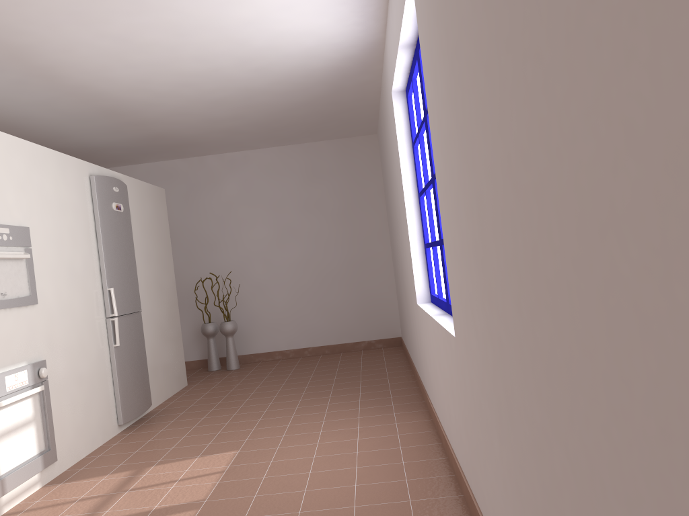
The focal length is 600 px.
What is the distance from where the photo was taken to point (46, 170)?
12.4ft

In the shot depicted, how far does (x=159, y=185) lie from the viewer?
7.09 m

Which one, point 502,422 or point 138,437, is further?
point 138,437

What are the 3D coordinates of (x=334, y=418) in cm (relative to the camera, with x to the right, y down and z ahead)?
(-7, 109, 403)

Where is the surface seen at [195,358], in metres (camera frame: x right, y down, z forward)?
(-1.77, 1.19, 7.07)

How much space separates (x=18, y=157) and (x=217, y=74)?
1.48 meters

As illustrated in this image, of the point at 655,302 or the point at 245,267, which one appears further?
the point at 245,267

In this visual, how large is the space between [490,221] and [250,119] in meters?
4.61

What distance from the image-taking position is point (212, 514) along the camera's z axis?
8.70ft

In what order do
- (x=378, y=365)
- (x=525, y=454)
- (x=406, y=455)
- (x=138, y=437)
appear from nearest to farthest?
1. (x=525, y=454)
2. (x=406, y=455)
3. (x=138, y=437)
4. (x=378, y=365)

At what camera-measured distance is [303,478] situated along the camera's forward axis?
2964 mm

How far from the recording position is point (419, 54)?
3.09 metres

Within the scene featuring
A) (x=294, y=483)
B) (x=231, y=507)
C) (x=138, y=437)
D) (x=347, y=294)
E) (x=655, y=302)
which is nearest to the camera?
(x=655, y=302)

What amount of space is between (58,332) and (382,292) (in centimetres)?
397

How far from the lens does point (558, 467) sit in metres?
1.08

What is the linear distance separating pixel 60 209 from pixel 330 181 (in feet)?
11.8

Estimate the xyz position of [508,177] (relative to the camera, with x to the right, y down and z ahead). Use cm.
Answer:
(33, -16, 119)

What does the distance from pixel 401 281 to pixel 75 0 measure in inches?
141

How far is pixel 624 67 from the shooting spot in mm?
645

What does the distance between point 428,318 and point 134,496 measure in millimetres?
1772

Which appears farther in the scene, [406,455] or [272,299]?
[272,299]

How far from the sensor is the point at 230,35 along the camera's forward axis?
3632mm

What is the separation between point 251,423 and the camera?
4.17 m
